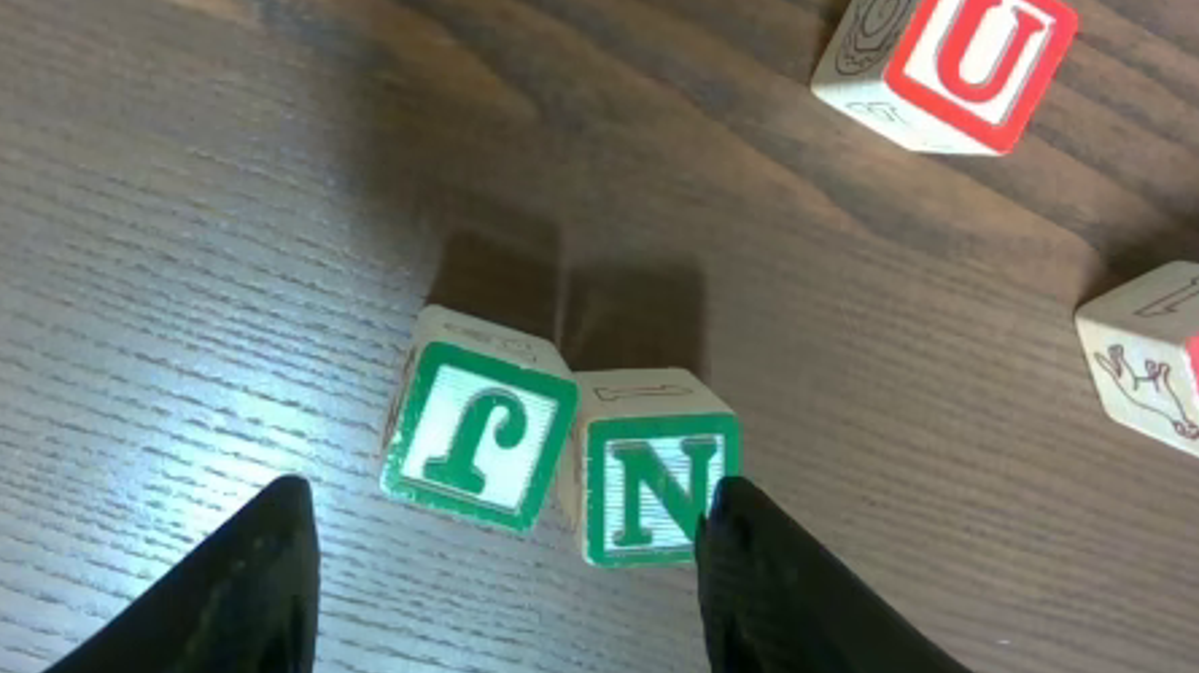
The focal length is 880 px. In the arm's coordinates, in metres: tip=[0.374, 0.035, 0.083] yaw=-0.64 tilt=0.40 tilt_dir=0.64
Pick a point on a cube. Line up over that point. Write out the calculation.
Cube: pixel (480, 418)
Spot straight below the gripper: (453, 383)
Gap right in the picture: about 0.005 m
Gap up in the picture: about -0.006 m
Picture right, in the arm's axes = (cos(yaw), sin(yaw)) = (cos(-0.64), sin(-0.64)) = (0.802, -0.597)
Picture up, in the arm's axes = (-sin(yaw), cos(yaw)) = (0.597, 0.802)
Move = gap right * picture right + gap up * picture up = 0.005 * (0.802, -0.597) + (-0.006) * (0.597, 0.802) = (0.000, -0.008) m
Target = tip + move = (0.374, 0.035) + (0.000, -0.008) = (0.374, 0.027) m
Distance to move = sqrt(0.000^2 + (-0.008)^2) = 0.008 m
Already lined up (within 0.02 m)? 0.008 < 0.02, so yes
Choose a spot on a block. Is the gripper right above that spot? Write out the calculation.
Block: pixel (955, 39)
Spot straight below the gripper: (453, 383)
Gap right in the picture: about 0.091 m
Gap up in the picture: about 0.064 m
Picture right, in the arm's axes = (cos(yaw), sin(yaw)) = (cos(-0.64), sin(-0.64)) = (0.802, -0.597)
Picture up, in the arm's axes = (-sin(yaw), cos(yaw)) = (0.597, 0.802)
Move = gap right * picture right + gap up * picture up = 0.091 * (0.802, -0.597) + 0.064 * (0.597, 0.802) = (0.111, -0.003) m
Target = tip + move = (0.374, 0.035) + (0.111, -0.003) = (0.485, 0.032) m
Distance to move = sqrt(0.111^2 + (-0.003)^2) = 0.111 m
Lined up (within 0.02 m)? 0.111 >= 0.02, so no
